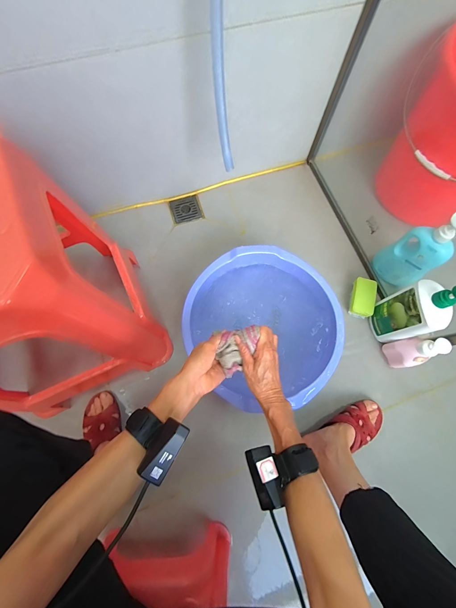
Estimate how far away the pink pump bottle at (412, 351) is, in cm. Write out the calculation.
Edges: (384, 357), (452, 345)
Actual size ≈ 16.8 cm
Apparent size = √((452 − 384)² + (357 − 345)²) = 69 px
Focal length ≈ 260 px
Depth = focal length × actual size ÷ apparent size = 260 × 16.8 ÷ 69 = 63.3 cm
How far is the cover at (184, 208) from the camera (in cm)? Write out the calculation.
Edges: (170, 214), (200, 205)
Actual size ≈ 10.1 cm
Apparent size = √((200 − 170)² + (214 − 205)²) = 31 px
Depth = focal length × actual size ÷ apparent size = 260 × 10.1 ÷ 31 = 84.7 cm
